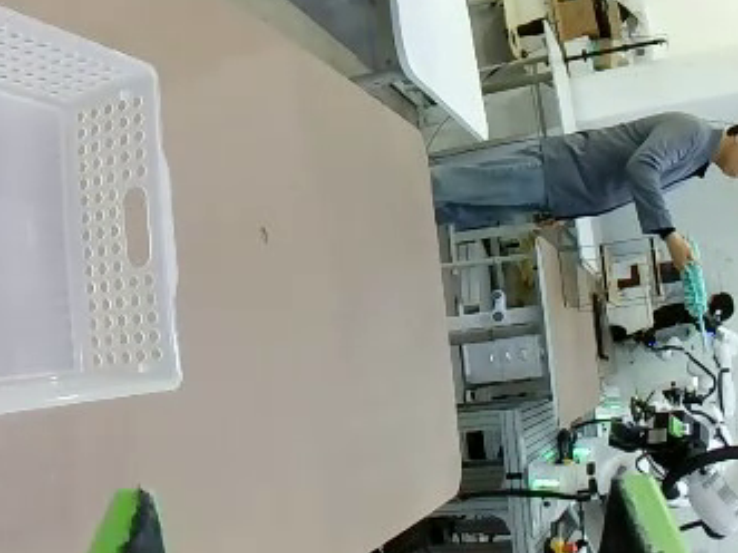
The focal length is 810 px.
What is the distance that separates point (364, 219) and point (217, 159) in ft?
1.049

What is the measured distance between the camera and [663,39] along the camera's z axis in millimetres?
3920

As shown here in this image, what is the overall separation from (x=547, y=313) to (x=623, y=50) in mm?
2049

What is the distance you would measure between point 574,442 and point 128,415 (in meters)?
2.668

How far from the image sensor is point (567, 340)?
2758 mm

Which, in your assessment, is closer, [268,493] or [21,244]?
[21,244]

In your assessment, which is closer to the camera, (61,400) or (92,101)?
(61,400)

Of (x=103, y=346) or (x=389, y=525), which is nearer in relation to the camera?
(x=103, y=346)

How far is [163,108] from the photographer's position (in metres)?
0.634

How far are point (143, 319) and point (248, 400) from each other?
8.66 inches

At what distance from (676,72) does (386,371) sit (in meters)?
3.558

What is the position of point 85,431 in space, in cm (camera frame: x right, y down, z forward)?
(-18.7, 10.4, 50.7)

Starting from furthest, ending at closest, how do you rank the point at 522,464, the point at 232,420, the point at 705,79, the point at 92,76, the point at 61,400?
the point at 705,79
the point at 522,464
the point at 232,420
the point at 92,76
the point at 61,400

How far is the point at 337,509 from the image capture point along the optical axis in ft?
2.694

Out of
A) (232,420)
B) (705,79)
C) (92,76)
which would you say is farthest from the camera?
(705,79)

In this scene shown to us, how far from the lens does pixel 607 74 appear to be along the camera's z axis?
4.072 m

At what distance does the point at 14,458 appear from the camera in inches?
17.46

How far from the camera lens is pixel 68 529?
0.473m

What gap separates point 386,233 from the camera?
1063 millimetres

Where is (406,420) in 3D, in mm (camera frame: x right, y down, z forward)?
(49, 187, 1038)

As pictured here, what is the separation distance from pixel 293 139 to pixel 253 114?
8.2 cm

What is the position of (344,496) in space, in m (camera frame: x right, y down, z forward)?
(-0.026, 0.234, 0.839)

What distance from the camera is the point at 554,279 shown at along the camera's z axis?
2.616 meters
